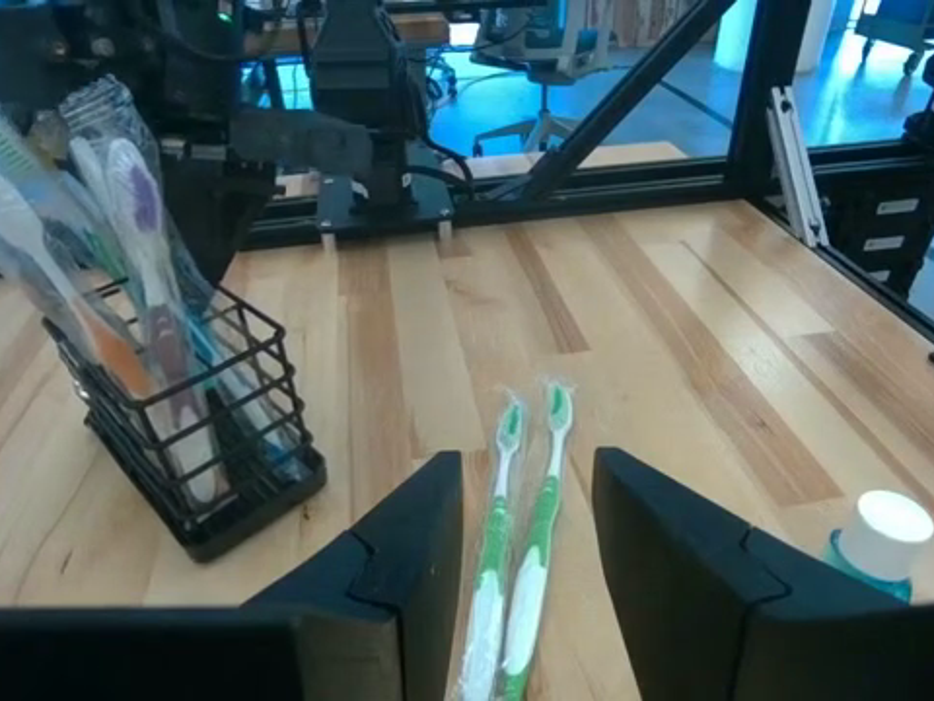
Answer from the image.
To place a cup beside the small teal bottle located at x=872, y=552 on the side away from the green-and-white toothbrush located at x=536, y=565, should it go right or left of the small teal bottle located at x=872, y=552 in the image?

Right

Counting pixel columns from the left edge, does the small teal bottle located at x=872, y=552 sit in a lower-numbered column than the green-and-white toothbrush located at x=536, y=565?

No

